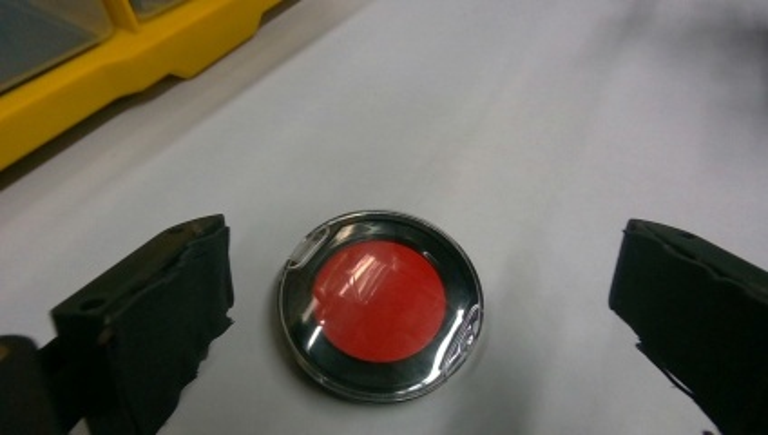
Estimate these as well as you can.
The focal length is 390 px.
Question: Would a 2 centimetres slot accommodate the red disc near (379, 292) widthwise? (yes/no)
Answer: no

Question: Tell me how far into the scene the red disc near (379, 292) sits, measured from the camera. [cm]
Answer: 11.8

